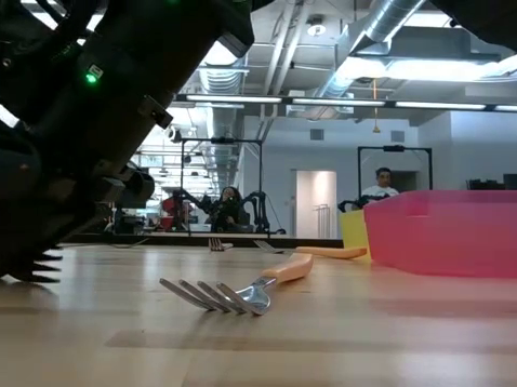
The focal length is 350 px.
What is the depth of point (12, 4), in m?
0.372
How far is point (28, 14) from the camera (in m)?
0.380
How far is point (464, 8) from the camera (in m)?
0.316
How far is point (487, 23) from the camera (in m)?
0.317
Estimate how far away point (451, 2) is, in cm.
33.2
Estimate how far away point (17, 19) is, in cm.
37.8
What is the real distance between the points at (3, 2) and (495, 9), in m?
0.463
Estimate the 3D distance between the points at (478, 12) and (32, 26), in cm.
44.0
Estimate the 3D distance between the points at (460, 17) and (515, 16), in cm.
4.1
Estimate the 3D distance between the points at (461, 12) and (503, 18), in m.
0.034
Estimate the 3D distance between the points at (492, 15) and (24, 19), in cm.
45.9
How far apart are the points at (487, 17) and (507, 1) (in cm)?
2.1
